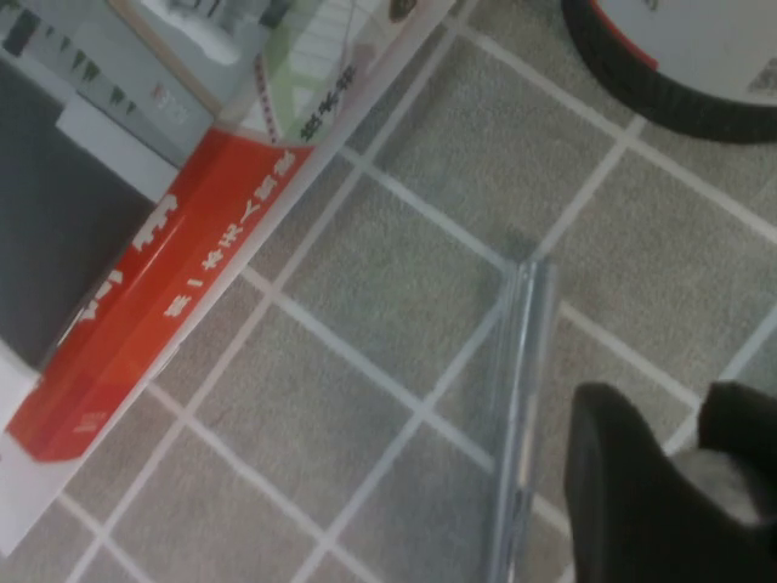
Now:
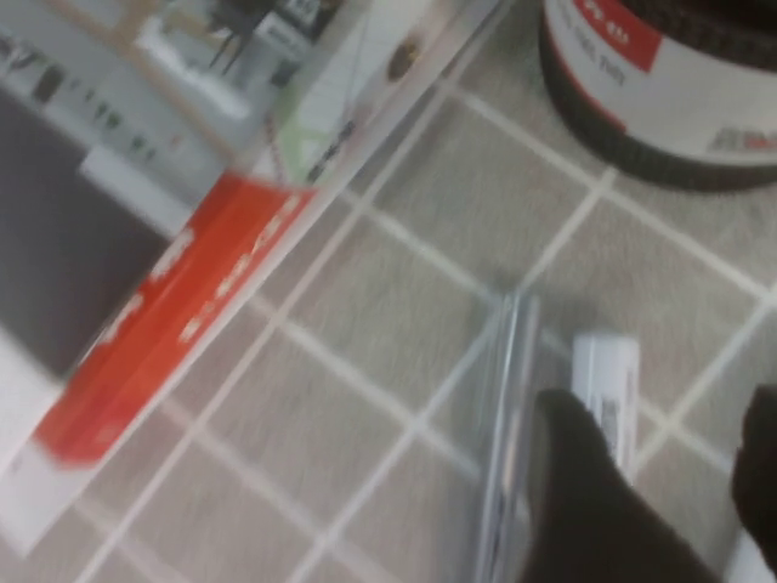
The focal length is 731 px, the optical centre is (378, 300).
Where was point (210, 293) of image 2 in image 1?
[198, 265]
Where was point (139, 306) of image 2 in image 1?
[119, 282]
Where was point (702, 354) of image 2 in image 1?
[741, 322]
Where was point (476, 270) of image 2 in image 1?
[488, 234]
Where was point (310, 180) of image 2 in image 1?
[305, 136]
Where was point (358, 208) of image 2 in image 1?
[359, 167]
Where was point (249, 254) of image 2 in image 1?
[240, 220]
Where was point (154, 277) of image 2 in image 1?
[136, 248]
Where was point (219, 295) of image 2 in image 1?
[208, 267]
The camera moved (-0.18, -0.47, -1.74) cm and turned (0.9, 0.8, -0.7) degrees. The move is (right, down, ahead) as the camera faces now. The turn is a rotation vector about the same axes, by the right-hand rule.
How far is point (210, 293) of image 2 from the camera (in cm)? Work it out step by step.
In image 1: (198, 265)
Lens distortion: small
Corrected for the turn = (198, 265) rotated by (-0.9, -0.8, 0.7) degrees = (188, 274)
Shift in x = 188 - 210 = -22 px
Pixels from centre = 188 - 378 = -190 px
Depth = (focal length * move right - pixels from centre * move ahead) / shift = (731 * (-0.18) - (-190) * (-1.74)) / (-22) = (-131.58 - 330.6) / (-22) = -462.18 / (-22) = 21.0 cm
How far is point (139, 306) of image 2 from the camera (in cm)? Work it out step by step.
In image 1: (119, 282)
Lens distortion: small
Corrected for the turn = (119, 282) rotated by (-0.9, -0.8, 0.7) degrees = (108, 290)
Shift in x = 108 - 139 = -31 px
Pixels from centre = 108 - 378 = -270 px
Depth = (focal length * move right - pixels from centre * move ahead) / shift = (731 * (-0.18) - (-270) * (-1.74)) / (-31) = (-131.58 - 469.8) / (-31) = -601.38 / (-31) = 19.4 cm
